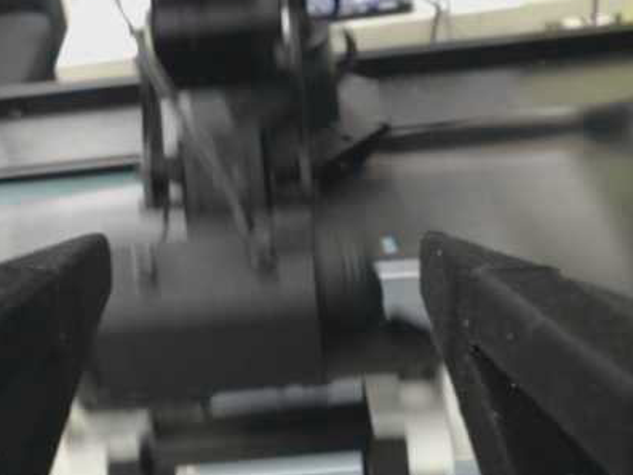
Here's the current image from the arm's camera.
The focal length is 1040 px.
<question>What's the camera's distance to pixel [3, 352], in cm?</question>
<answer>10.9 centimeters</answer>
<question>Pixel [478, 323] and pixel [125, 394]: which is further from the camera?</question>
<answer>pixel [125, 394]</answer>
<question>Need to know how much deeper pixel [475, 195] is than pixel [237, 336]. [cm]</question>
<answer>43.6 centimeters</answer>
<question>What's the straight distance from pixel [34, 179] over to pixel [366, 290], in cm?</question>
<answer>53.8 centimeters</answer>
